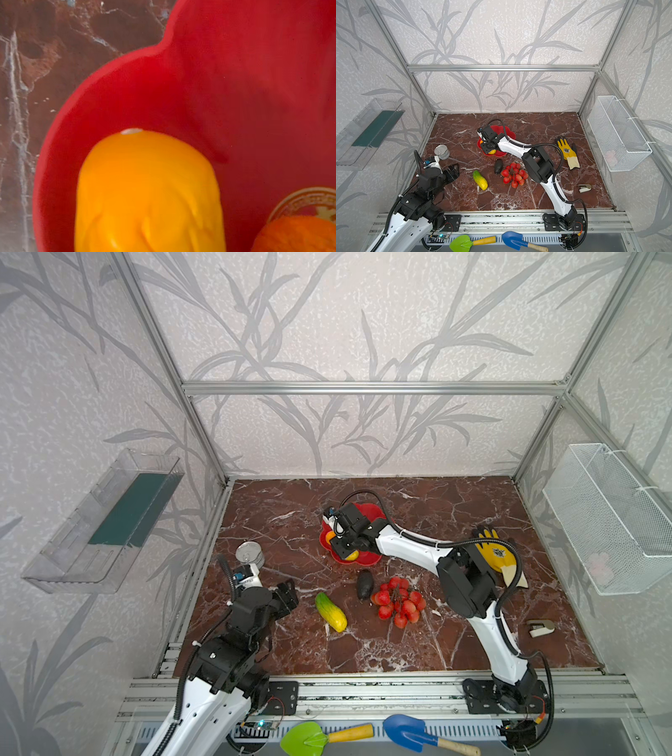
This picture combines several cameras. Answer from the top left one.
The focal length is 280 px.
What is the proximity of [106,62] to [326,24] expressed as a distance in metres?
0.109

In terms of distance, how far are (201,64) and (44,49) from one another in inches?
3.68

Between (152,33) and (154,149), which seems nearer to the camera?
(154,149)

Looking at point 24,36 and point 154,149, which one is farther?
point 24,36

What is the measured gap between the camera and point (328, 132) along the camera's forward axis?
0.150 m

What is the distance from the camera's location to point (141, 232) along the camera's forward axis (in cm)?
6.6

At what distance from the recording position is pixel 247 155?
0.148m

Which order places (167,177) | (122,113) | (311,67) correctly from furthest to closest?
(311,67) → (122,113) → (167,177)

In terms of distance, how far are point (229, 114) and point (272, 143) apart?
2.8cm

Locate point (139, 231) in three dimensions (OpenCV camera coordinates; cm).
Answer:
(-0.7, 2.3, 6.6)

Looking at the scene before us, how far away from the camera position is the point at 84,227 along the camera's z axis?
2.78 inches

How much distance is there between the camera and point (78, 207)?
7.4cm

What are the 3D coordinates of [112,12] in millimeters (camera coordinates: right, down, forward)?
(-33, -62, 159)

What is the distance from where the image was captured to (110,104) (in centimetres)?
10.8

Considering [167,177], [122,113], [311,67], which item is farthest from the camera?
[311,67]

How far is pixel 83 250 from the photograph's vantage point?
0.230 ft

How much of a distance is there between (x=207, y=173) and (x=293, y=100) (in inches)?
3.60

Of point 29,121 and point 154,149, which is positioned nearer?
point 154,149

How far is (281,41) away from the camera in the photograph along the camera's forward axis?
13.0 cm

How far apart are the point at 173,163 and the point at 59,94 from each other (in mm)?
104

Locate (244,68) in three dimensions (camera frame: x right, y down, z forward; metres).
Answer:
(0.036, -0.026, 0.134)

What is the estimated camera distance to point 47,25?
0.518 ft
